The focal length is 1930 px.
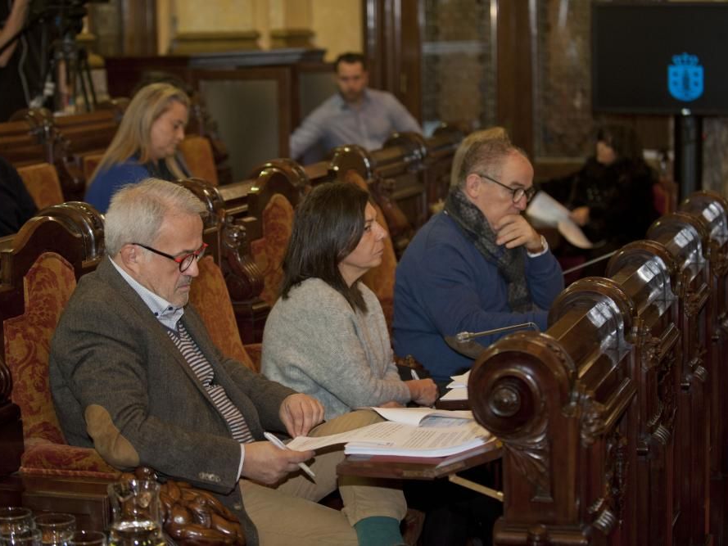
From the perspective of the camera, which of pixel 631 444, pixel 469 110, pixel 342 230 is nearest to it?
pixel 631 444

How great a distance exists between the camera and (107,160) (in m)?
7.57

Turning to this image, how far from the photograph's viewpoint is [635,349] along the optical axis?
12.3 ft

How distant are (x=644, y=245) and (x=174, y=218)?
1.17 m

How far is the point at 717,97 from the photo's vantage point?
10527 mm

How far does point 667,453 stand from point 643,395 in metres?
0.35

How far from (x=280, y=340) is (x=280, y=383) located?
13 centimetres

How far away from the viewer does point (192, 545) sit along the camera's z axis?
11.7ft

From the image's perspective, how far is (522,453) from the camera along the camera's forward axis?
3016 mm

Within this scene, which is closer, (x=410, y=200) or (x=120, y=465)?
(x=120, y=465)

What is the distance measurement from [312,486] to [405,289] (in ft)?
4.00

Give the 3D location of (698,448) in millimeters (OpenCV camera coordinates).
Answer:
(875, 458, 5043)

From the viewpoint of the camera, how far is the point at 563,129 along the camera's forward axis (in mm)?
13896

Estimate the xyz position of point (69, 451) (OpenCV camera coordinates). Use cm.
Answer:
(-61, 37, 400)

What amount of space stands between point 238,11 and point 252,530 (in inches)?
409

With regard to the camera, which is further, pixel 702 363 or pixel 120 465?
pixel 702 363

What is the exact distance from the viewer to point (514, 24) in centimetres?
1392

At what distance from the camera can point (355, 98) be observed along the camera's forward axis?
11711 millimetres

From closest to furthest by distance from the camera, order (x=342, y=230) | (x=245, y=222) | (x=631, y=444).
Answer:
1. (x=631, y=444)
2. (x=342, y=230)
3. (x=245, y=222)

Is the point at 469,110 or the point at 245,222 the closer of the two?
the point at 245,222

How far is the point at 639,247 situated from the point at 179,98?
11.6 ft

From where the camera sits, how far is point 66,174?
846 cm

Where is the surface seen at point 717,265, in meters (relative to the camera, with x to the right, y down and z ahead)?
(1.04, -0.02, 5.69)
